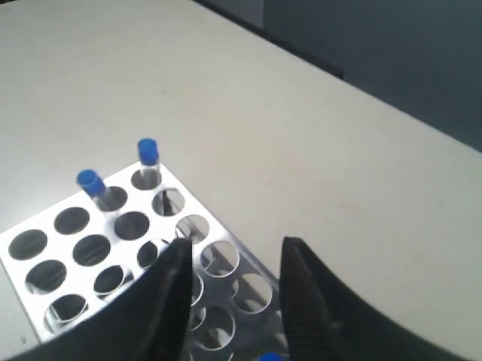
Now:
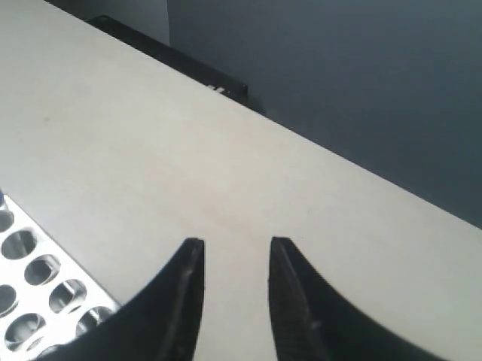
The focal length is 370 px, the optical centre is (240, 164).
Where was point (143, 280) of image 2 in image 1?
[262, 254]
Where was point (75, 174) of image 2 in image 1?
[192, 144]
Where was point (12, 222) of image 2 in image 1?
[159, 180]
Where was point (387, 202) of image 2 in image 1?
out of view
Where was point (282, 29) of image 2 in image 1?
[394, 11]
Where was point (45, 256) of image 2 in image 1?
[192, 215]
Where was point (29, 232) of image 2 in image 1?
[175, 190]
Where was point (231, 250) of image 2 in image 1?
[351, 235]
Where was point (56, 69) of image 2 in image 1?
[170, 45]
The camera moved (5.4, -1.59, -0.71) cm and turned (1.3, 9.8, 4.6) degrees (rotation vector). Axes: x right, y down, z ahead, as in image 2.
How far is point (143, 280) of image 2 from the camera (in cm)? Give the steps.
Same point in image 1: (262, 254)
Lens distortion: small
Corrected for the turn = (262, 254) rotated by (-1.3, -9.8, -4.6) degrees = (206, 264)
Parallax in x = 206 - 143 = 63 px
Pixels from centre = 206 - 240 = -34 px
Depth = (focal length * move right - pixels from centre * move ahead) / parallax = (370 * 5.4 - (-34) * (-0.71)) / 63 = (1998 - 24.14) / 63 = 1973.86 / 63 = 31.3 cm
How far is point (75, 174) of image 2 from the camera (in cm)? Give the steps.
Same point in image 1: (192, 144)
Lens distortion: small
Corrected for the turn = (192, 144) rotated by (-1.3, -9.8, -4.6) degrees = (124, 158)
Parallax in x = 124 - 75 = 49 px
Pixels from centre = 124 - 240 = -116 px
Depth = (focal length * move right - pixels from centre * move ahead) / parallax = (370 * 5.4 - (-116) * (-0.71)) / 49 = (1998 - 82.36) / 49 = 1915.64 / 49 = 39.1 cm
